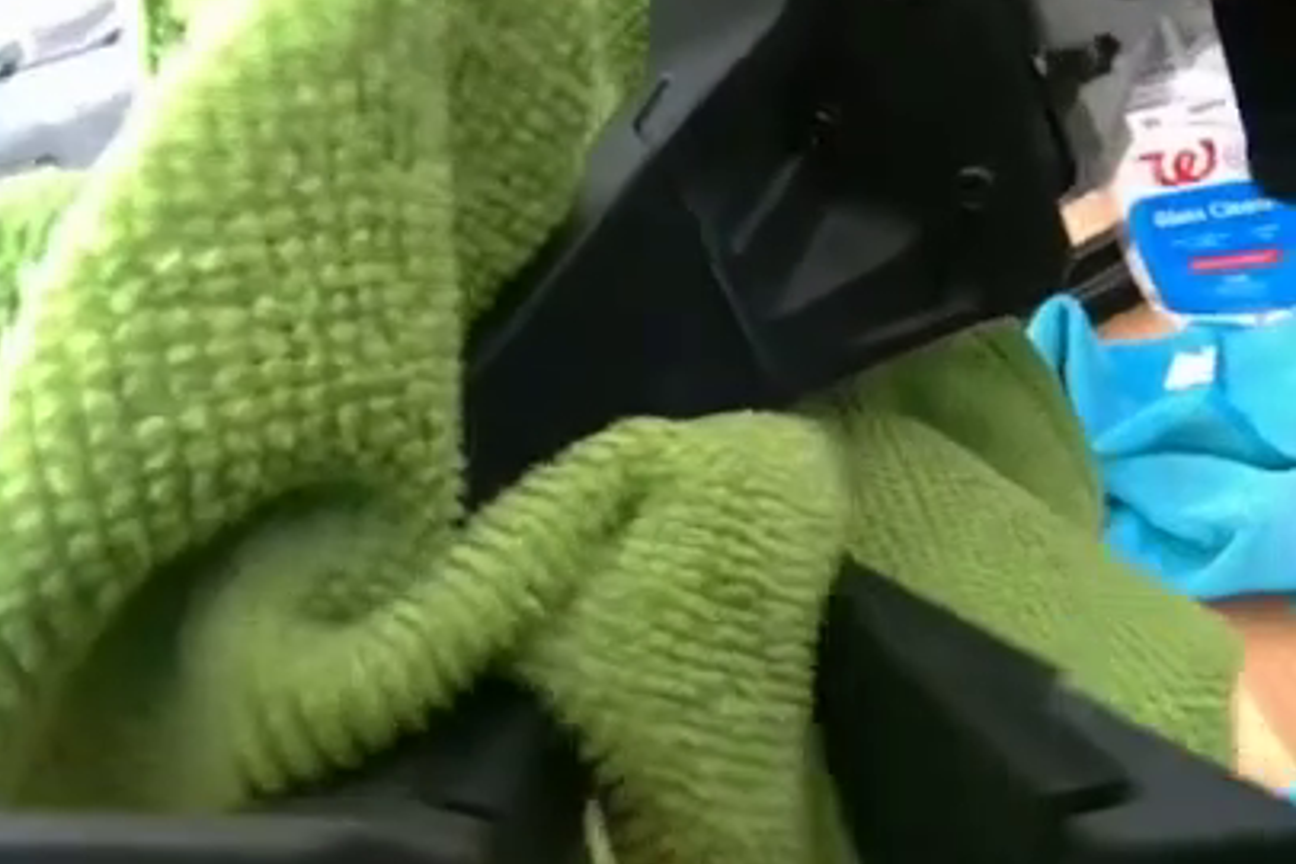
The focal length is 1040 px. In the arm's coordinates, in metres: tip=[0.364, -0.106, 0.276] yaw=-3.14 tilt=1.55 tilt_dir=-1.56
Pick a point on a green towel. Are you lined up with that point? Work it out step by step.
Green towel: at (680, 539)
Going straight down, the gripper lands at: (702, 620)
Offset right in the image ≈ 0.007 m (measured parallel to the ground, though from here the point appears left of the landing spot)
Offset up in the image ≈ -0.022 m (measured parallel to the ground, though from here the point appears above the landing spot)
Image right, in the arm's axes = (cos(yaw), sin(yaw)) = (cos(-3.14), sin(-3.14)) = (-1.000, -0.002)
Image up, in the arm's axes = (-sin(yaw), cos(yaw)) = (0.002, -1.000)
Move = offset right · image right + offset up · image up = 0.007 · (-1.000, -0.002) + (-0.022) · (0.002, -1.000) = (-0.007, 0.022) m
New position = tip + move = (0.364, -0.106) + (-0.007, 0.022) = (0.357, -0.084) m
Distance to move = √((-0.007)² + 0.022²) = 0.023 m
Lined up (within 0.02 m)? 0.023 ≥ 0.02, so no
